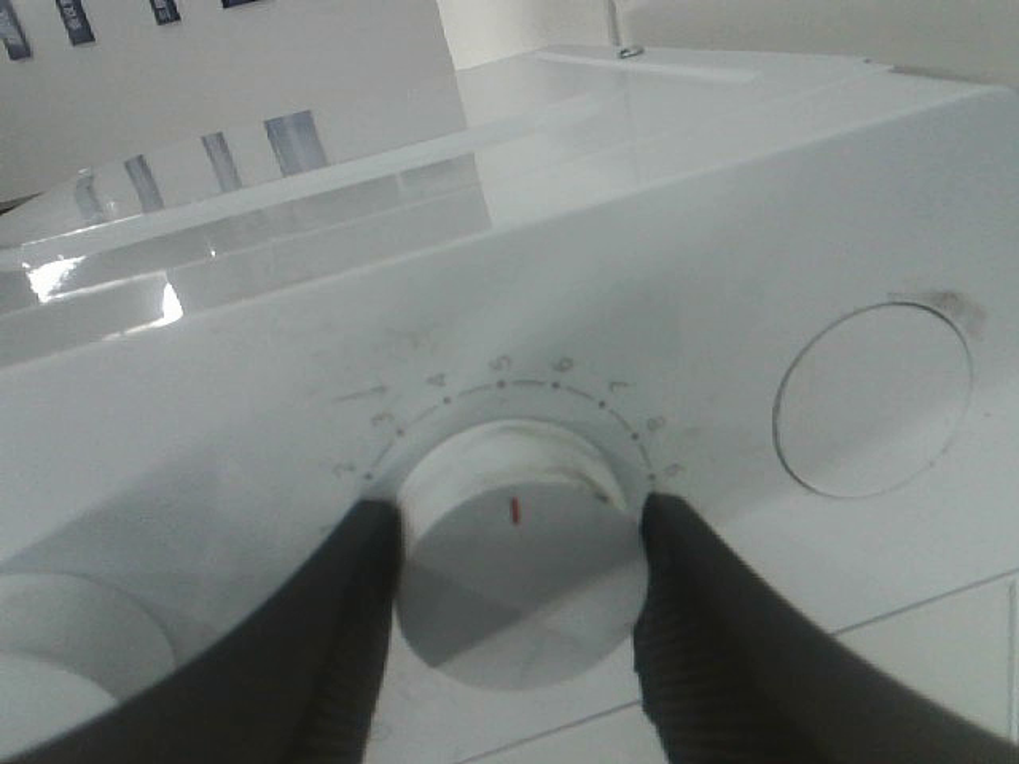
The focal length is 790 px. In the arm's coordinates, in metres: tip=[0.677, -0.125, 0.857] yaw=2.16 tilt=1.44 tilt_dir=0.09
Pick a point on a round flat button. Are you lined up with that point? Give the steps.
Round flat button: pixel (874, 400)
Going straight down, the gripper lands at: (510, 558)
Gap right in the picture ≈ -0.007 m (measured parallel to the ground, though from here the point appears right of the landing spot)
Gap up in the picture ≈ -0.006 m (measured parallel to the ground, though from here the point appears above the landing spot)
Picture right, in the arm's axes = (cos(yaw), sin(yaw)) = (cos(2.16), sin(2.16)) = (-0.556, 0.831)
Picture up, in the arm's axes = (-sin(yaw), cos(yaw)) = (-0.831, -0.556)
Move = gap right × picture right + gap up × picture up = -0.007 × (-0.556, 0.831) + (-0.006) × (-0.831, -0.556) = (0.009, -0.002) m
New position = tip + move = (0.677, -0.125) + (0.009, -0.002) = (0.686, -0.127) m
Length of the move = √(0.009² + (-0.002)²) = 0.009 m
Lined up (within 0.02 m)? 0.009 < 0.02, so yes
